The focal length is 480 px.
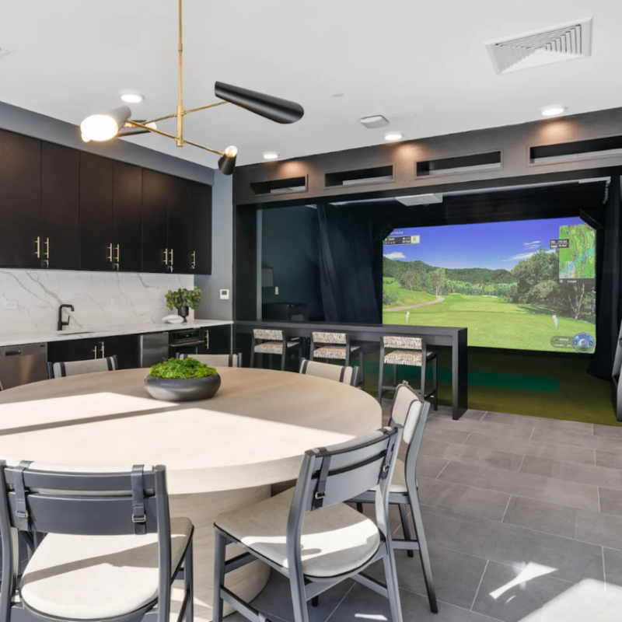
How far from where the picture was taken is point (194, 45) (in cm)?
286

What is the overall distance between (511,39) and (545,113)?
56.0 inches

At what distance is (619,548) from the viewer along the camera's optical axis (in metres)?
2.34

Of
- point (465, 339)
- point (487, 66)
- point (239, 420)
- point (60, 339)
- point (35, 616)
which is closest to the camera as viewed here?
point (35, 616)

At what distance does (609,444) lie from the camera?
3.88 m

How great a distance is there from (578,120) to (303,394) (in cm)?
348

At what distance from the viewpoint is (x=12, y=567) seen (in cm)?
127

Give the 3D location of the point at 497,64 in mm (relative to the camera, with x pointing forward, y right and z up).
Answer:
(3127, 1207, 1589)

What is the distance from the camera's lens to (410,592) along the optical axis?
201 cm

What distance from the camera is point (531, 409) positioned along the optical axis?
509 centimetres

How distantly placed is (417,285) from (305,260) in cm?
234

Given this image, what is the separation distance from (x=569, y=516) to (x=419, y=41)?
112 inches

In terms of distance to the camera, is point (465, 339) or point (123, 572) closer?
point (123, 572)

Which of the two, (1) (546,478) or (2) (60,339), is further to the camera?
(2) (60,339)

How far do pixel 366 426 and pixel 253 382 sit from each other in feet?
3.16

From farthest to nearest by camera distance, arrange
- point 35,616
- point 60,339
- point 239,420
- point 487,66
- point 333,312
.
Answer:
point 333,312
point 60,339
point 487,66
point 239,420
point 35,616

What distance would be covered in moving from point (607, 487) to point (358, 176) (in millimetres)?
3726

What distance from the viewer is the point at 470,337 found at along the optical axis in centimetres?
912

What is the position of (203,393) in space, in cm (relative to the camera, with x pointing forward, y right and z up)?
(215, -48, -37)

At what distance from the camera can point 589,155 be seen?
13.8 ft

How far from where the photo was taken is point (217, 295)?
609 centimetres

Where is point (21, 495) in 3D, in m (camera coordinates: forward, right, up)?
(1.17, -0.70, -0.45)

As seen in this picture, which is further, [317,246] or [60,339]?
[317,246]
